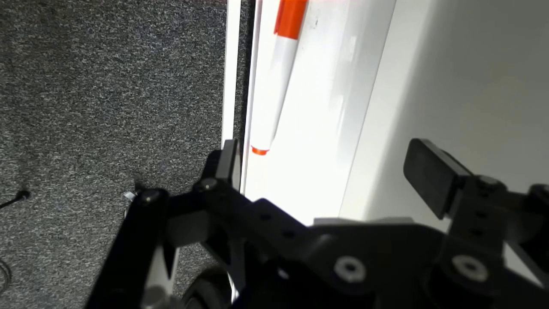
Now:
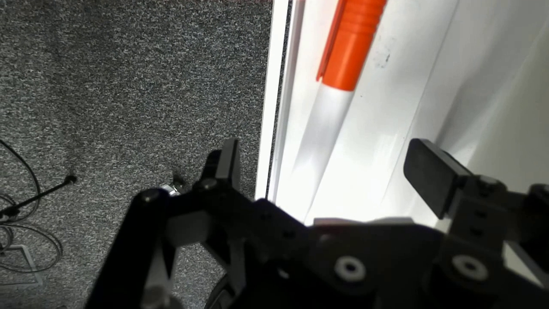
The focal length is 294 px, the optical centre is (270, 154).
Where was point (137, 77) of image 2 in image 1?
[96, 85]
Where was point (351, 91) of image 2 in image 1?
[296, 40]
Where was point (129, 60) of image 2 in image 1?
[88, 69]
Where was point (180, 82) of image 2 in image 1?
[140, 90]
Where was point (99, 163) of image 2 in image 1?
[55, 175]
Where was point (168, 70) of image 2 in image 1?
[128, 78]
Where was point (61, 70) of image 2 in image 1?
[15, 80]
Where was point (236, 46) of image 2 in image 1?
[192, 55]
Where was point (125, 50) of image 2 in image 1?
[83, 60]
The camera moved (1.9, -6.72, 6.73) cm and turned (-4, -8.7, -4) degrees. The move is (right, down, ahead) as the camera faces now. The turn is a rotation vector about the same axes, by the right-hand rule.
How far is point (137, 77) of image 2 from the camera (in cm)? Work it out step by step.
In image 1: (96, 85)
Lens distortion: small
Without the rotation = (96, 85) rotated by (4, 8.7, 4) degrees = (154, 59)
Shift in y = 59 − 77 = -18 px
Pixels from centre = 59 − 154 = -95 px
Depth = (focal length × move down − pixels from centre × move ahead) / shift = (294 × (-6.72) − (-95) × 6.73) / (-18) = (-1975.68 − (-639.35)) / (-18) = -1336.33 / (-18) = 74.2 cm
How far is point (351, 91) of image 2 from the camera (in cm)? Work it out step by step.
In image 1: (296, 40)
Lens distortion: small
Without the rotation = (296, 40) rotated by (4, 8.7, 4) degrees = (353, 16)
Shift in y = 16 − 91 = -75 px
Pixels from centre = 16 − 154 = -138 px
Depth = (focal length × move down − pixels from centre × move ahead) / shift = (294 × (-6.72) − (-138) × 6.73) / (-75) = (-1975.68 − (-928.74)) / (-75) = -1046.94 / (-75) = 14.0 cm
